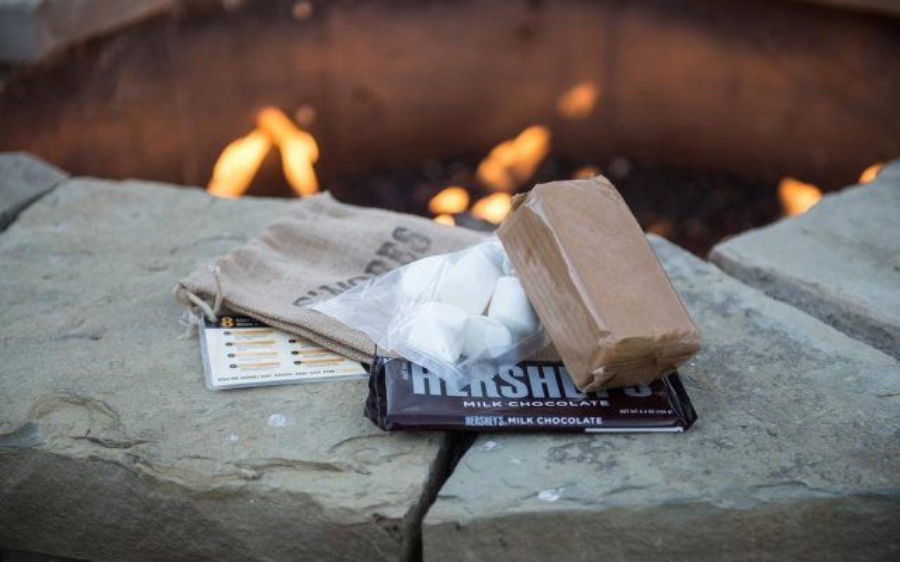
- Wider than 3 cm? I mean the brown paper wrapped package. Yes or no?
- yes
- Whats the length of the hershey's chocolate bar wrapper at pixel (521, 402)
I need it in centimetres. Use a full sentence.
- The actual length of the hershey's chocolate bar wrapper at pixel (521, 402) is close to 18.1 cm.
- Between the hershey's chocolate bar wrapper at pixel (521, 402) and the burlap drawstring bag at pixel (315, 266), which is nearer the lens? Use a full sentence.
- Looking at the burlap drawstring bag at pixel (315, 266) and the hershey's chocolate bar wrapper at pixel (521, 402), what sits nearer the lens is the hershey's chocolate bar wrapper.
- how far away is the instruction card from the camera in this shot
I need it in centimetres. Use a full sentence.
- The distance between the camera and the instruction card comes out to 98.0 cm.
